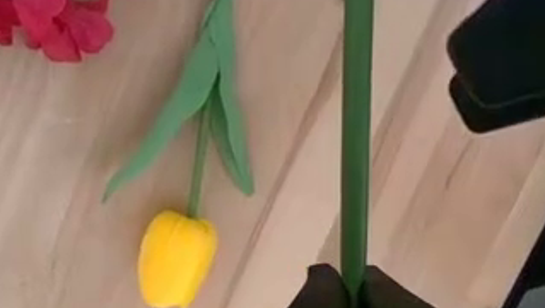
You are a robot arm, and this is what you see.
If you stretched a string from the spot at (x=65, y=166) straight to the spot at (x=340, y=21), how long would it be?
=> 15.1cm
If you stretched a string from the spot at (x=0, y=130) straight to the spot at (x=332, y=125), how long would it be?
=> 16.0cm
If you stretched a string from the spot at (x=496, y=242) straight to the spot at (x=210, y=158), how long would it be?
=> 22.9cm
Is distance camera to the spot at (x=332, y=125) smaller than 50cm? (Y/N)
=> Y
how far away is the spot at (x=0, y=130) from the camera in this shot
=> 23.3cm
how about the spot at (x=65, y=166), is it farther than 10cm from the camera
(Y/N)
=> Y
